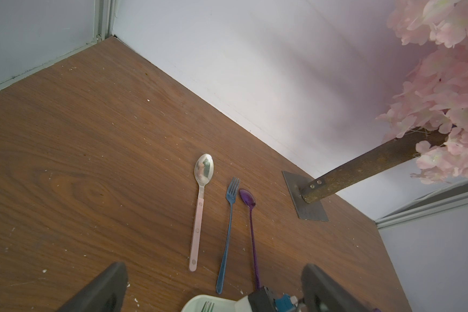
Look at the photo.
please estimate depth for the pink-handled silver spoon at (x=203, y=185)
[mm]
377mm

Measure the sideways offset of the purple spoon at (x=250, y=212) from the jaws. [mm]
Right by 86mm

How far ahead along the tool axis is the purple spoon at (x=250, y=212) from the TCP in mm?
260mm

My fingers vs the pink-handled silver spoon at (x=203, y=185): how far apart, left to right in mm?
Left by 19mm

find the forward offset of the blue fork at (x=229, y=232) from the fingertips along the gripper's axis
[mm]
202mm

Find the left/right offset of the blue fork at (x=229, y=232) relative to the tips of the gripper. [mm]
Right by 33mm

